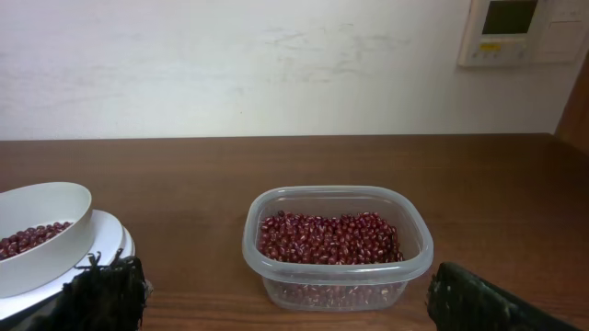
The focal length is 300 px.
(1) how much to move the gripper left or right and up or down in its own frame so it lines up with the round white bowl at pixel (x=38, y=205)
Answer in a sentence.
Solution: Move 26.9 centimeters to the left and 9.7 centimeters down.
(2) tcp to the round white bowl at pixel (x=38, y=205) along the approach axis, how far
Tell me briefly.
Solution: About 19.2 centimeters along the axis.
